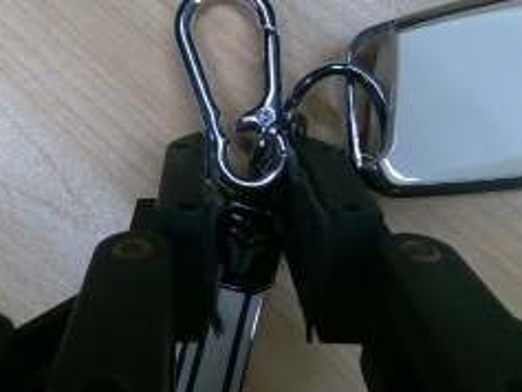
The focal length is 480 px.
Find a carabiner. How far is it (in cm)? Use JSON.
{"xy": [263, 120], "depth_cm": 9.1}
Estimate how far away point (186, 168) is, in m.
0.08
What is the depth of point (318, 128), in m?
0.09
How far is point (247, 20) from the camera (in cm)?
10.8
